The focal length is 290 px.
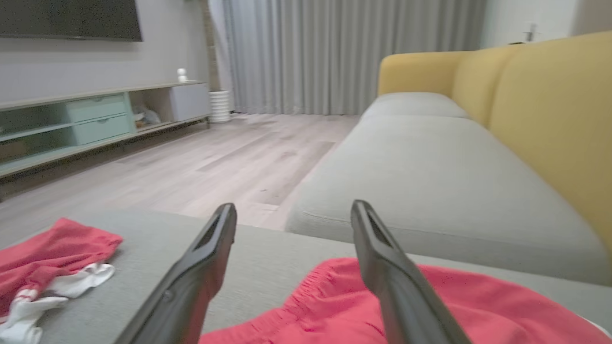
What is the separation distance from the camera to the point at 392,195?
0.574 meters

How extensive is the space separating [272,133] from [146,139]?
4.025ft

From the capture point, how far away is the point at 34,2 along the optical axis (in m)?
1.682

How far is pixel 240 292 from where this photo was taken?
29.3cm

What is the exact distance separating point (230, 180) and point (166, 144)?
121.0 cm

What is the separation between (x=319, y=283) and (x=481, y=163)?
0.636 meters

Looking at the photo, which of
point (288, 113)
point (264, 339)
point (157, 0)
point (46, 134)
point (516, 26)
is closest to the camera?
point (264, 339)

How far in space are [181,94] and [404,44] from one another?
242.7 cm

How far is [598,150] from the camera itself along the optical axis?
0.562 m

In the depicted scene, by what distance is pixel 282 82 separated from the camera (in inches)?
149.32

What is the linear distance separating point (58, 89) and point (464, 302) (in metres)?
2.645

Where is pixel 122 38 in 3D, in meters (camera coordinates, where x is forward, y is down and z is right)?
(2.302, -1.101, -1.513)

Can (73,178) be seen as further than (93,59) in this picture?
No

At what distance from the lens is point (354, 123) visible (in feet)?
10.223

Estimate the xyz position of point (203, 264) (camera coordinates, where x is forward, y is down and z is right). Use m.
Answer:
(0.079, 0.027, -0.029)

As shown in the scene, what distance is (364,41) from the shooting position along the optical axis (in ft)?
11.082

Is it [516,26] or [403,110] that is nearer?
[403,110]

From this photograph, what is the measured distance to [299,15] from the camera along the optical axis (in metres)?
3.474

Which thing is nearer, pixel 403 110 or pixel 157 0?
pixel 403 110

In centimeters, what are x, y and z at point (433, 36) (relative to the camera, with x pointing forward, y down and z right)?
(317.9, -144.3, 135.3)

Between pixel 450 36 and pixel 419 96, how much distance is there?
4.865ft

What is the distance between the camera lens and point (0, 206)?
1384 mm

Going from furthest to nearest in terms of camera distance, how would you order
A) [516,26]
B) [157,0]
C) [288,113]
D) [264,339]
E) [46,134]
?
1. [288,113]
2. [157,0]
3. [516,26]
4. [46,134]
5. [264,339]
